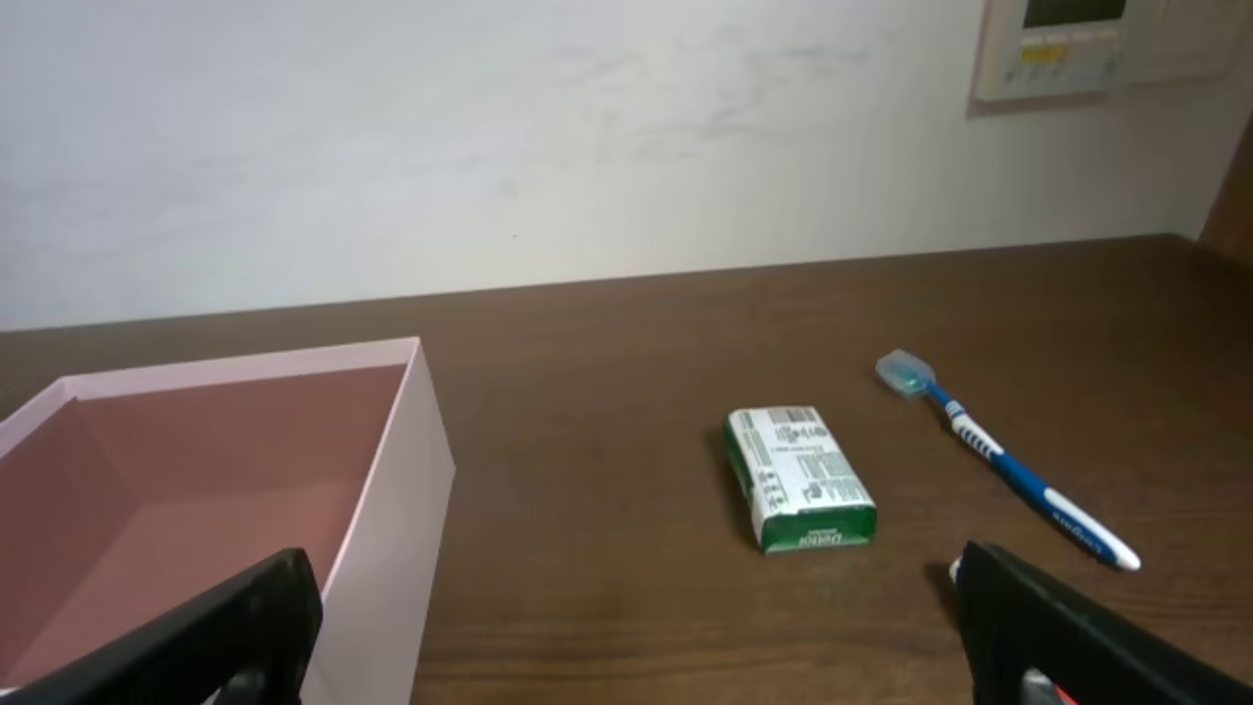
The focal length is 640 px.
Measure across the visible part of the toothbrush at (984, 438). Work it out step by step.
Physical size ≈ 18.7 cm
Edges: (885, 356), (1140, 567)
Size in pixels = √((1140 − 885)² + (567 − 356)²) = 331 px
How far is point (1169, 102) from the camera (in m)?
0.575
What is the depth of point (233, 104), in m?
0.541
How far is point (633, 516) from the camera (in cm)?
34.5
